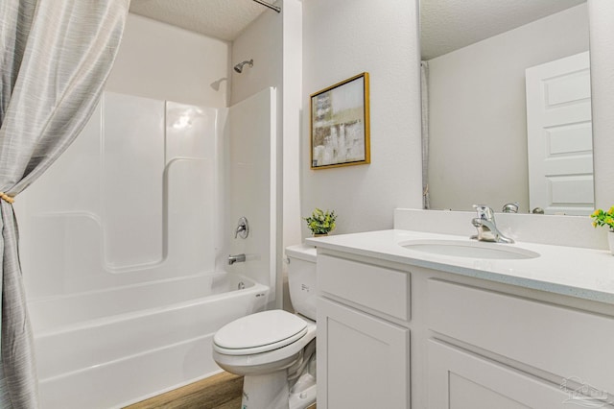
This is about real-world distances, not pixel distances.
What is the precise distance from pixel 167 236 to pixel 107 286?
481 mm

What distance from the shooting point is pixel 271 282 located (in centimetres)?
198

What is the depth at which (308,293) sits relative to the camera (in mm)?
1601

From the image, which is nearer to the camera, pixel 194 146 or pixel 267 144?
pixel 267 144

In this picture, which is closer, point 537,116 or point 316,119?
point 537,116

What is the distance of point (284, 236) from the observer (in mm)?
1989

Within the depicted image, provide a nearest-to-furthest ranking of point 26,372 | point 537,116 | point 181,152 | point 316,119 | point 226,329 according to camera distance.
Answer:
1. point 26,372
2. point 537,116
3. point 226,329
4. point 316,119
5. point 181,152

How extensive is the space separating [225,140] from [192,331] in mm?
1485

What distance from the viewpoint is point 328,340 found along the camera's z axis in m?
1.09

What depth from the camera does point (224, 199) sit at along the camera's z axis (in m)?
2.48

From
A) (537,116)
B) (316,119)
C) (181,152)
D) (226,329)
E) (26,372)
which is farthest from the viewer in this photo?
(181,152)

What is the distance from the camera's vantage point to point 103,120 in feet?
6.63

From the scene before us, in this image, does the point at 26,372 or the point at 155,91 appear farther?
the point at 155,91

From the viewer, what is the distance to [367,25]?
1645mm

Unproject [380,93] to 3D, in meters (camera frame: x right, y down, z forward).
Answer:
(0.38, -0.58, 1.57)

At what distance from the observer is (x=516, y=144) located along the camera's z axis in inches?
44.3

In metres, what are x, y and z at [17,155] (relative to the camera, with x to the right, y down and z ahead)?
(-0.85, -0.14, 0.88)

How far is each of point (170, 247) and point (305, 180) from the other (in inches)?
44.3

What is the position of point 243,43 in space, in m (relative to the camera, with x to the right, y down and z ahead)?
(-0.53, -1.33, 2.50)

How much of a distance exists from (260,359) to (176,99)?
210cm

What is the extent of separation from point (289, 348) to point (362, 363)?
1.51 ft

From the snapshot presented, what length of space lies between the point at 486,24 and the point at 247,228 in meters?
1.79

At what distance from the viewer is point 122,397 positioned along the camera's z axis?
4.82 ft
